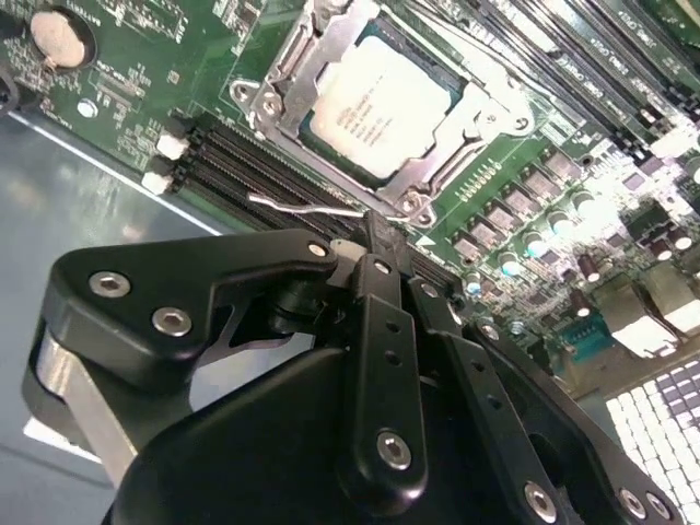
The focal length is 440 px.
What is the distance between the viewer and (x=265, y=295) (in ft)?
0.353

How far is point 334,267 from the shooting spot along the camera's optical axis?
0.377ft

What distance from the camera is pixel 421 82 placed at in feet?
0.509

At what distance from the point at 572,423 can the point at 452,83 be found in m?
0.118

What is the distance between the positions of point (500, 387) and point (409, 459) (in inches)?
1.42

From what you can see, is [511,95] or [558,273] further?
[558,273]

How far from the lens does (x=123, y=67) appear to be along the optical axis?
0.173 metres

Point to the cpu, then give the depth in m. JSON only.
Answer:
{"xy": [377, 104], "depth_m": 0.162}

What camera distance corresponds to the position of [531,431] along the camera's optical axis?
0.338 feet

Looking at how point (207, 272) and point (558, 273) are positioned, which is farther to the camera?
point (558, 273)

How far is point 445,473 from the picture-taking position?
0.074m

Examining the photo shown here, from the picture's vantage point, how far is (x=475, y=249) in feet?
0.648

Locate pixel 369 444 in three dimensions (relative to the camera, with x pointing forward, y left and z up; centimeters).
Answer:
(6.4, -0.3, -2.7)

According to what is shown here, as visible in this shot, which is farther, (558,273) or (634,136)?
(558,273)

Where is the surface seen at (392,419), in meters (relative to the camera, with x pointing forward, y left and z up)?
(0.070, -0.007, -0.026)

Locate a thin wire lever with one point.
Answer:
(296,209)

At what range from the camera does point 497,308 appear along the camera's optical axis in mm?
227

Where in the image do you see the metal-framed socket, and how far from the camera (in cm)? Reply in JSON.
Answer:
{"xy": [275, 92], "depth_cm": 16.6}

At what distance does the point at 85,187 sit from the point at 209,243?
0.123 metres

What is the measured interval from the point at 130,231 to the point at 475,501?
0.552 ft
